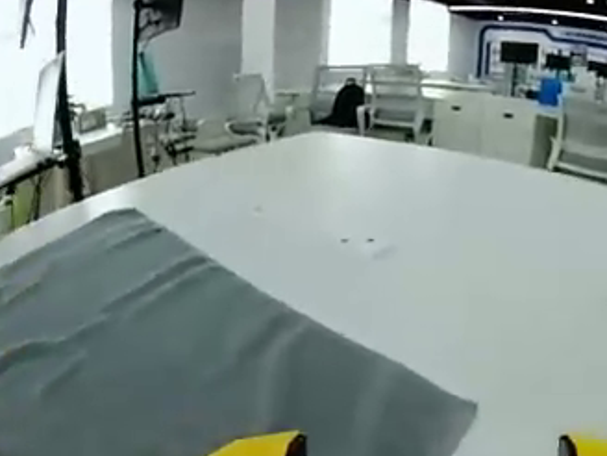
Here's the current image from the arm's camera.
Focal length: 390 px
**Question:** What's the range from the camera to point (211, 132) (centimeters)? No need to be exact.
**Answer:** It's about 342 cm away.

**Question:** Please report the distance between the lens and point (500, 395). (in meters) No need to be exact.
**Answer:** It's about 0.24 m away.

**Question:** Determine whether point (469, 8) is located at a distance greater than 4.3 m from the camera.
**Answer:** yes

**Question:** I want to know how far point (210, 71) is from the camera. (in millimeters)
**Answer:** The depth is 4862 mm.

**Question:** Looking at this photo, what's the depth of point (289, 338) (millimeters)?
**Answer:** About 340 mm.

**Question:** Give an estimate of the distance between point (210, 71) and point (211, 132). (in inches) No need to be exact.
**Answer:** My estimate is 76 in.

